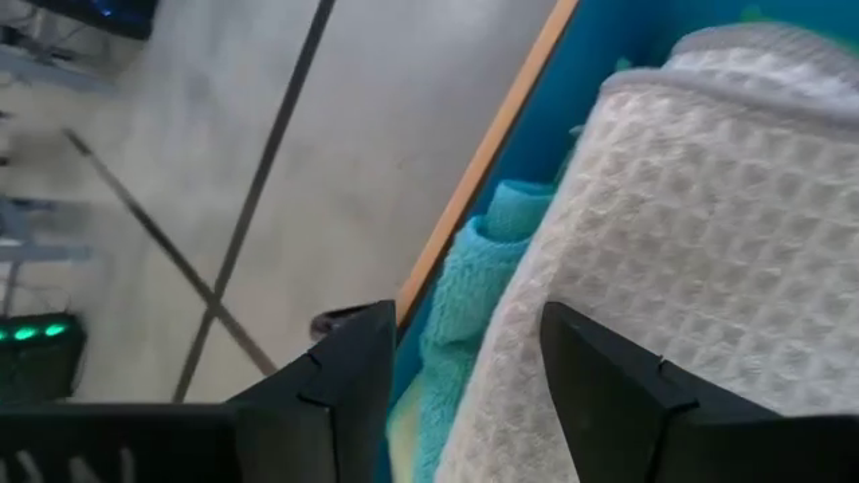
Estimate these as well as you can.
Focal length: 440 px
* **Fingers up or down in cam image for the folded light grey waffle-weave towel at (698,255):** up
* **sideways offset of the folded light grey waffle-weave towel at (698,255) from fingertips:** right 5.7 centimetres
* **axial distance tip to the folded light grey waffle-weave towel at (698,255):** 0.5 centimetres
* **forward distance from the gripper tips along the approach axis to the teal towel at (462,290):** 3.8 centimetres
